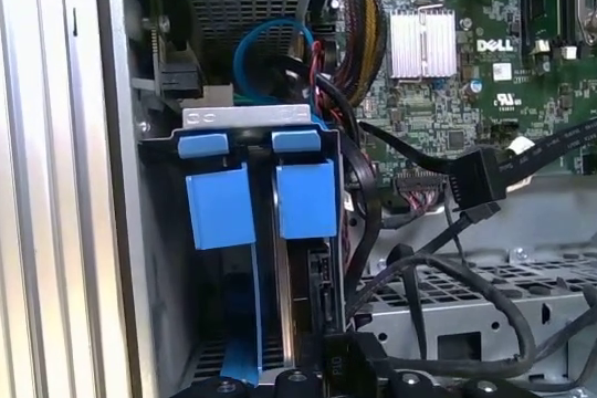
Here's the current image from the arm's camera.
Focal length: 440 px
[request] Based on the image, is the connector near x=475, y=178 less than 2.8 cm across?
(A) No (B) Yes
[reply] B
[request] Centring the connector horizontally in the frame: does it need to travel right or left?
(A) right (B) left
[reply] B
